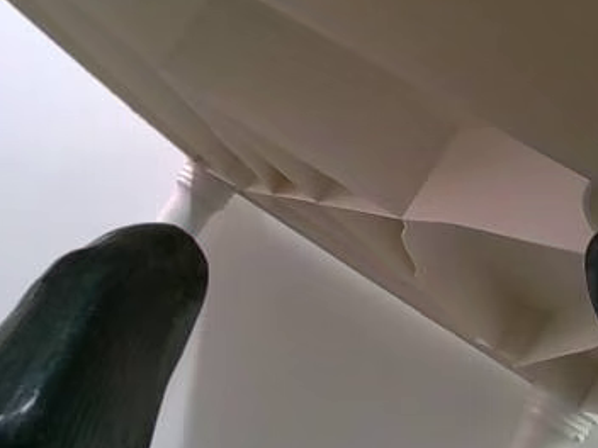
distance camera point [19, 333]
Approx. 7 cm
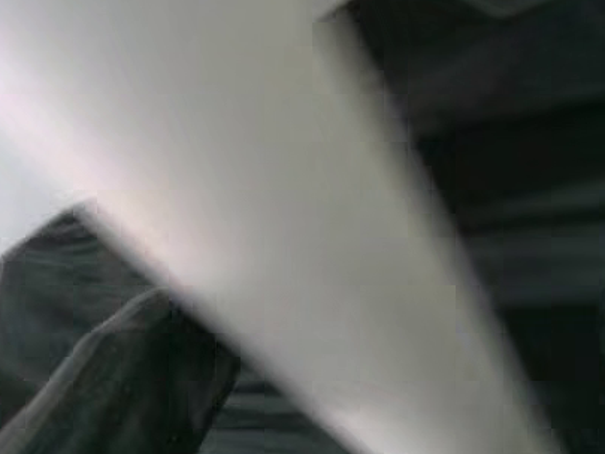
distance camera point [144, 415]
Approx. 7 cm
